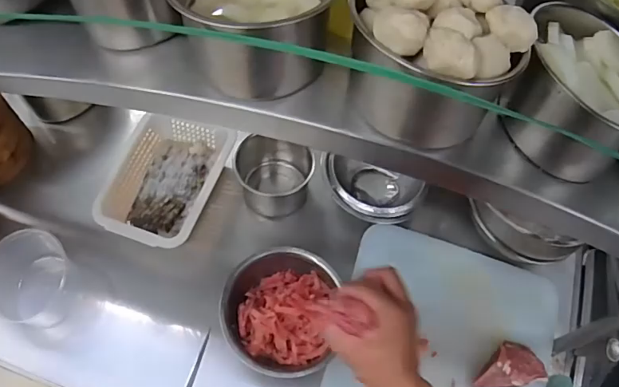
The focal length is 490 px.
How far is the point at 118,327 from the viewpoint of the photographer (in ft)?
2.230

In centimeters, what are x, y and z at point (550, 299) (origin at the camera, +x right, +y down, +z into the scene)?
(39.7, 15.0, 72.0)

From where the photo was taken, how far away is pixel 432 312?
0.691 m

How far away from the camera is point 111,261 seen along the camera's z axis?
2.440 feet

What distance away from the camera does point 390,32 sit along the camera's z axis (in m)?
0.278

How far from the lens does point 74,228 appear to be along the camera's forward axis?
0.769m

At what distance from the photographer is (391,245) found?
28.65 inches

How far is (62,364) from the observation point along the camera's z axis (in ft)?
2.162

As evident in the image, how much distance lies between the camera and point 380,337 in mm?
480

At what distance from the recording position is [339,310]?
0.497 metres
